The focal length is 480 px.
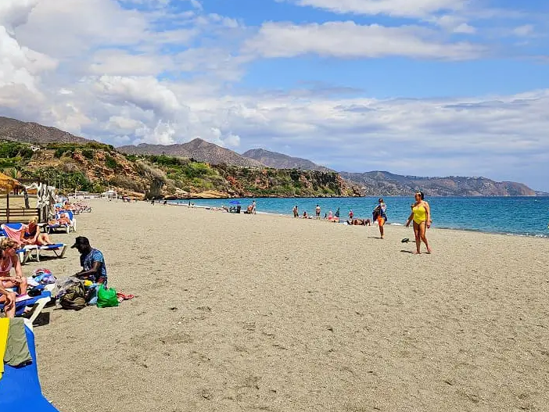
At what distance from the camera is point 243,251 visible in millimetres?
14141

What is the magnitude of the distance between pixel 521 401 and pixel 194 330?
3.84 metres

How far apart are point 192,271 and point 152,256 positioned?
2350 millimetres

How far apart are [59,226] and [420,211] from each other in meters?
13.5

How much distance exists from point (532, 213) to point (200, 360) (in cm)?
7154

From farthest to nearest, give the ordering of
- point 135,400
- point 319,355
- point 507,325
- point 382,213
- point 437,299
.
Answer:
point 382,213
point 437,299
point 507,325
point 319,355
point 135,400

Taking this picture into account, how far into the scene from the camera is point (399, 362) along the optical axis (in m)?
5.34

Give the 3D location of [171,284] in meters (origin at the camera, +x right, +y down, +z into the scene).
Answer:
(-1.90, 1.47, 9.02)

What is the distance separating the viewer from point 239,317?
22.7ft

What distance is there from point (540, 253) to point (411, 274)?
21.6 ft

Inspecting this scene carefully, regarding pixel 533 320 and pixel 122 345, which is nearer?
pixel 122 345

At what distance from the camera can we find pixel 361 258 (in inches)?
512

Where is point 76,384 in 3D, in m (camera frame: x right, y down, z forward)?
(-1.89, 1.70, 4.68)

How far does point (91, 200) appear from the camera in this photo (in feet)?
185

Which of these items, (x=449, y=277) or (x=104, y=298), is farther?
(x=449, y=277)

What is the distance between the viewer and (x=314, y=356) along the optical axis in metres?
5.51

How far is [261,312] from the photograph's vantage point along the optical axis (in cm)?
724

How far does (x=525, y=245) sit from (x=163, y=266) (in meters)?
13.2

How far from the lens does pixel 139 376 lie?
16.0ft

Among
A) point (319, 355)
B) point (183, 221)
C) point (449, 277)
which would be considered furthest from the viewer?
point (183, 221)

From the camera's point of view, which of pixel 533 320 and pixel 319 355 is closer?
pixel 319 355

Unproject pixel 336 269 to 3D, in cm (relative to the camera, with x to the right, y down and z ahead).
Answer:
(145, 147, 1118)

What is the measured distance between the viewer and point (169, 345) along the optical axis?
18.9ft
